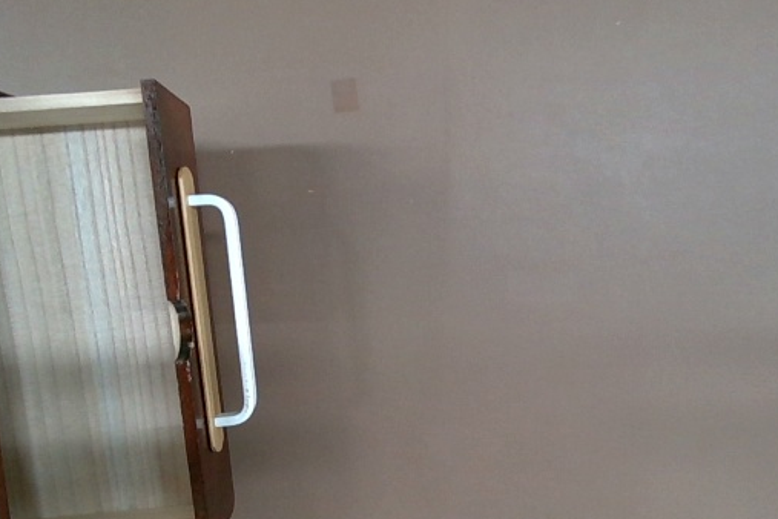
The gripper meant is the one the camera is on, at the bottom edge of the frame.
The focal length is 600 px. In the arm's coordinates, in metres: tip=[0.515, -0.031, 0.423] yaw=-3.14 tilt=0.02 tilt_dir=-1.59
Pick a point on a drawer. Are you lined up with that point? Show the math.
Drawer: at (77, 340)
Going straight down, the gripper lands at: (371, 310)
Gap right in the image ≈ -0.208 m
Gap up in the image ≈ 0.001 m
Image right, in the arm's axes = (cos(yaw), sin(yaw)) = (cos(-3.14), sin(-3.14)) = (-1.000, -0.002)
Image up, in the arm's axes = (-sin(yaw), cos(yaw)) = (0.002, -1.000)
Move = gap right × image right + gap up × image up = -0.208 × (-1.000, -0.002) + 0.001 × (0.002, -1.000) = (0.208, -0.001) m
Target = tip + move = (0.515, -0.031) + (0.208, -0.001) = (0.723, -0.032) m
Distance to move = √(0.208² + (-0.001)²) = 0.208 m
Lined up (within 0.02 m)? 0.208 ≥ 0.02, so no
